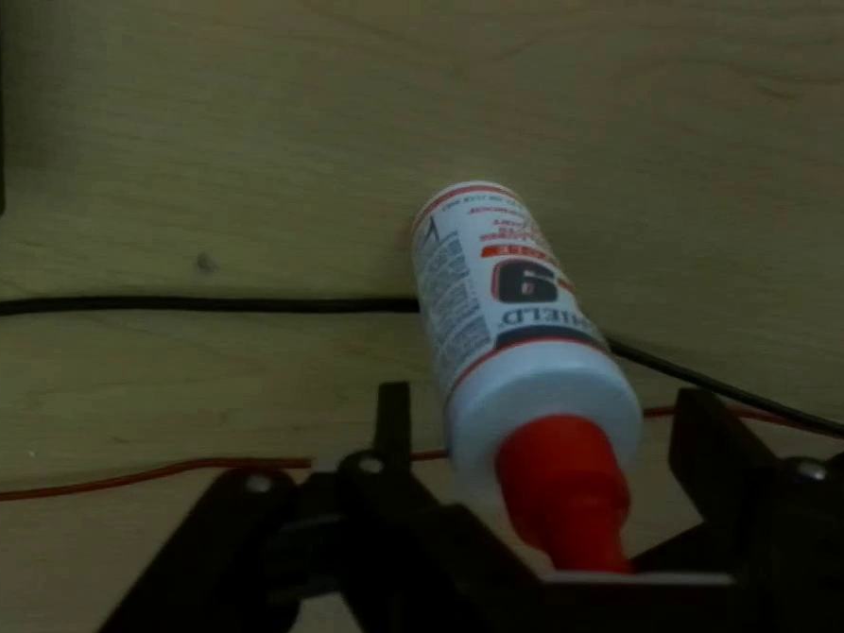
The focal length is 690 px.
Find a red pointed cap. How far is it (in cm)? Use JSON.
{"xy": [560, 475], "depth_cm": 13.1}
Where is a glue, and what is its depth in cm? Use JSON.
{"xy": [543, 414], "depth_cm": 14.1}
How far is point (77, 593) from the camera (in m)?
0.306
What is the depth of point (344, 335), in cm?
24.6
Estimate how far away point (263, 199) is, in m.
0.215
